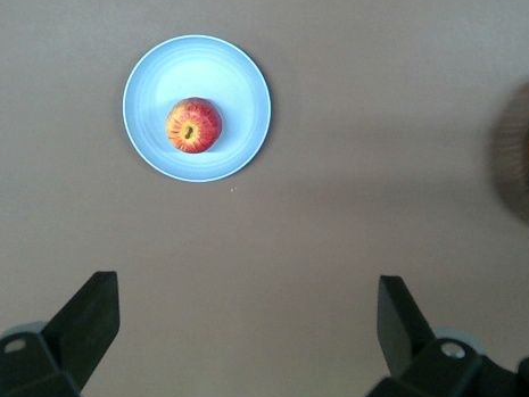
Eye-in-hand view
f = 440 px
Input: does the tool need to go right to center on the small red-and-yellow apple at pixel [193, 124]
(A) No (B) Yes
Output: A
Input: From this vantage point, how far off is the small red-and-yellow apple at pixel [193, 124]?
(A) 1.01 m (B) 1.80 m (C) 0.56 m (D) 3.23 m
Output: C
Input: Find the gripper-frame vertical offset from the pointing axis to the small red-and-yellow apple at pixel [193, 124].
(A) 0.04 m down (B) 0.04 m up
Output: B
